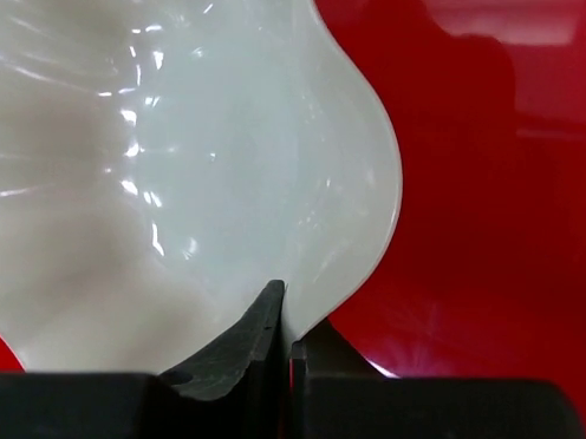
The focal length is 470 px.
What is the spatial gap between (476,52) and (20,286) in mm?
205

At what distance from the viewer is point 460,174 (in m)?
0.164

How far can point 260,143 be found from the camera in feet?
0.607

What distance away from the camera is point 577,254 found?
0.464 ft

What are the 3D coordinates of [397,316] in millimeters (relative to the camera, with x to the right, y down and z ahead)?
(41, 38, 180)

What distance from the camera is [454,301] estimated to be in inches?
6.54

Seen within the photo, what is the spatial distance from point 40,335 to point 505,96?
20.5 cm

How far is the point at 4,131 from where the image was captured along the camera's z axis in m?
0.205

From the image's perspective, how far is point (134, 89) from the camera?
220mm

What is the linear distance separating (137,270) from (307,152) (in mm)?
103

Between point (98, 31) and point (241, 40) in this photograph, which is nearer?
point (241, 40)

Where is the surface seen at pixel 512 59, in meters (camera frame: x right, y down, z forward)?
(0.073, -0.053, 0.152)

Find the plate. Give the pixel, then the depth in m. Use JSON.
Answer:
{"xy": [158, 154], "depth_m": 0.219}

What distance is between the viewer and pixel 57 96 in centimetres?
21.3

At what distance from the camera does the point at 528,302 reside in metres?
0.150

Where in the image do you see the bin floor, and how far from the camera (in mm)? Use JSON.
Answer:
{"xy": [512, 189], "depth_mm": 153}

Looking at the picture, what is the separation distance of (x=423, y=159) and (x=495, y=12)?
0.054 m

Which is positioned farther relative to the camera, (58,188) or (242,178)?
(58,188)

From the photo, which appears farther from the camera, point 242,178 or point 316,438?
point 242,178
